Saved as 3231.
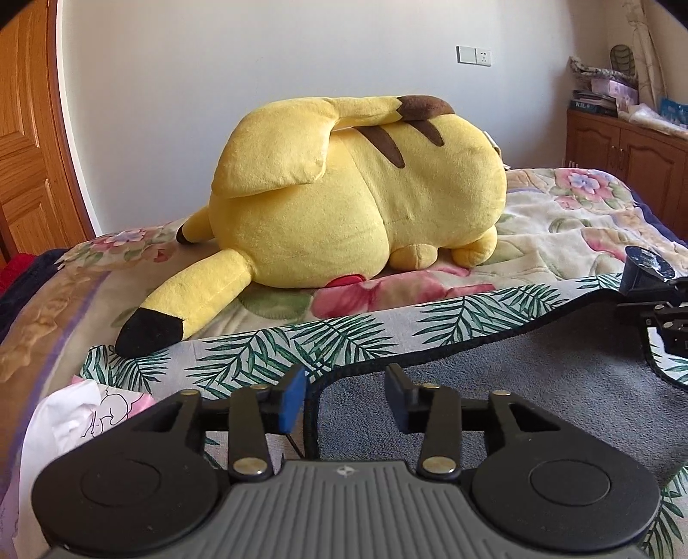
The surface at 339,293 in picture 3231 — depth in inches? 13.7 inches
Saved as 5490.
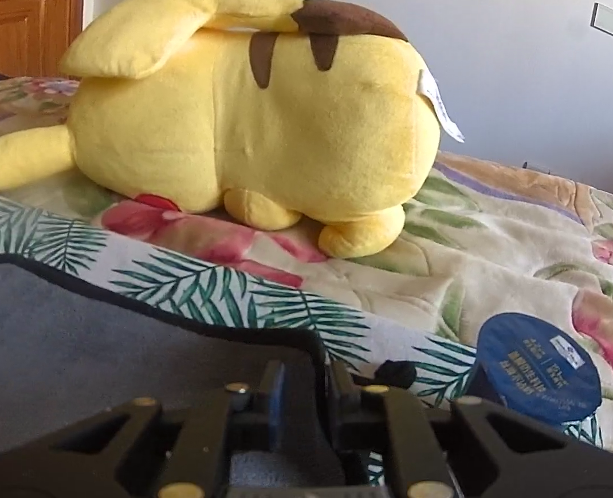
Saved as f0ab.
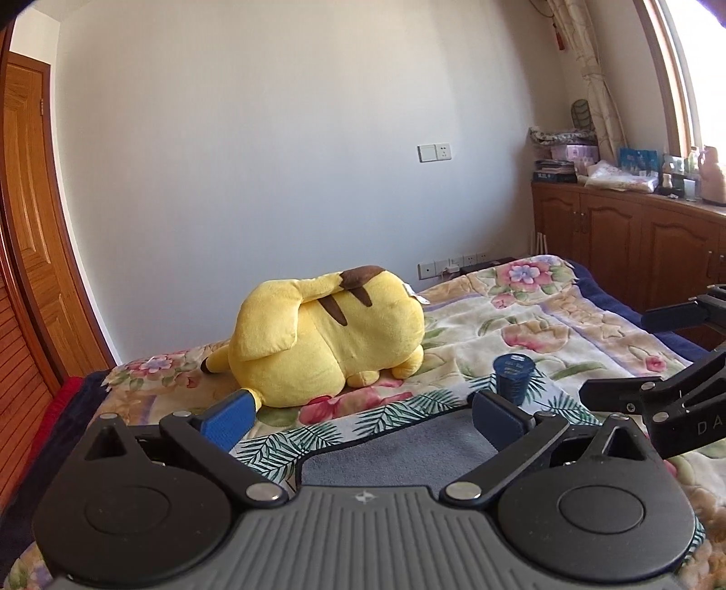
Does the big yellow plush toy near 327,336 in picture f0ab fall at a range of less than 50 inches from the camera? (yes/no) yes
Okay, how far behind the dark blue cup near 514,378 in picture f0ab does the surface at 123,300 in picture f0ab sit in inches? 38.2 inches
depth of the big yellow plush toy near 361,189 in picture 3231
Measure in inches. 13.2 inches
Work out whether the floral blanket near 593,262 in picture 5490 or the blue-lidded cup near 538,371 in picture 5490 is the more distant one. the floral blanket
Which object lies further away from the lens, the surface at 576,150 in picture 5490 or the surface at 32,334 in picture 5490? the surface at 576,150 in picture 5490
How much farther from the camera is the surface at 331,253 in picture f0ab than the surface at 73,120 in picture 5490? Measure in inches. 47.7 inches
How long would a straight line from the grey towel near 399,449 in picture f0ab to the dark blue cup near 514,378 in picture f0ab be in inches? 7.6 inches
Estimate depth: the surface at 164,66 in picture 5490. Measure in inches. 13.5 inches
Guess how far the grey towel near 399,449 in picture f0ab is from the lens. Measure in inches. 17.3 inches
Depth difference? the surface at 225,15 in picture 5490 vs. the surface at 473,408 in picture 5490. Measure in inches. 10.4 inches
